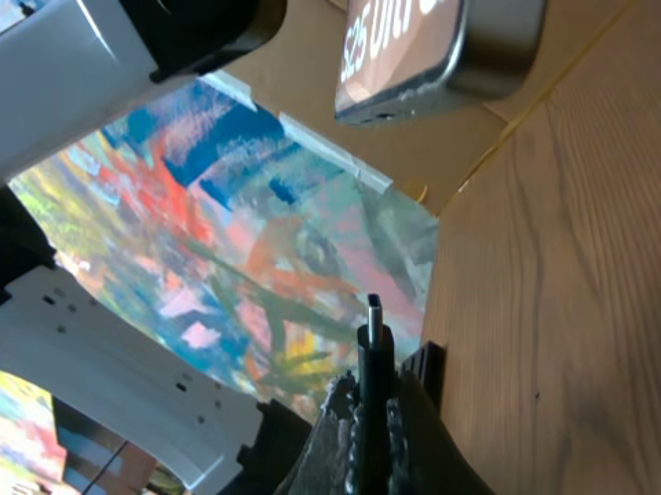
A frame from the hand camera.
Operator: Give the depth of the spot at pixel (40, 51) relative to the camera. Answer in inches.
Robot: 8.3 in
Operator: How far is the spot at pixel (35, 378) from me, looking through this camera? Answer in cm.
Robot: 29.5 cm
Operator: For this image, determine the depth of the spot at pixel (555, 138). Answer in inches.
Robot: 20.6 in
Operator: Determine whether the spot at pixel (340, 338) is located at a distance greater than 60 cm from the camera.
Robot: yep
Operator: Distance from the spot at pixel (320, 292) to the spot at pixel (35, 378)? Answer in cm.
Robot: 75.2 cm
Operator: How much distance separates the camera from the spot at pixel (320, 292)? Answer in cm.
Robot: 102.9 cm
